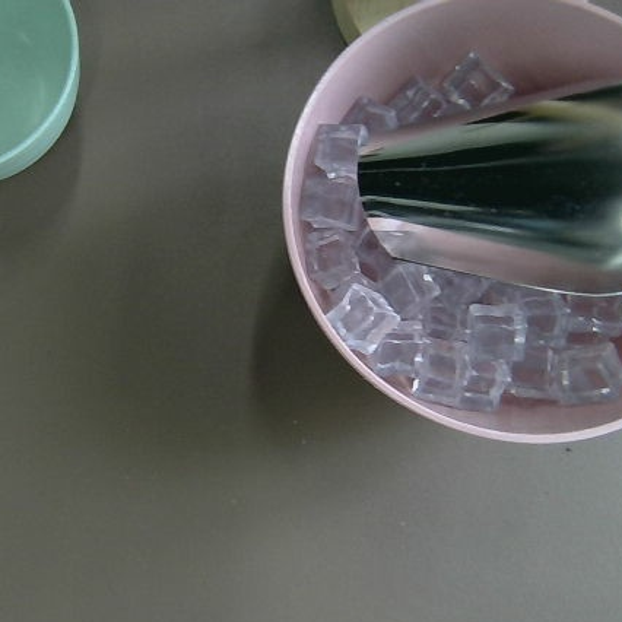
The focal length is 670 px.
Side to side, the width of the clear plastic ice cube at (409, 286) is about 1.0 inches.
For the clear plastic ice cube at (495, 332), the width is 1.0 inches.
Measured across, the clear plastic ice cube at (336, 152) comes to 0.8 inches.
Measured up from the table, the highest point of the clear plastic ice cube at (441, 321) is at 2.3 inches.
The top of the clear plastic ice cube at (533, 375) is 2.4 inches above the table.
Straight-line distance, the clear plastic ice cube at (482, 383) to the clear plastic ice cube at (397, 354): 1.6 inches.
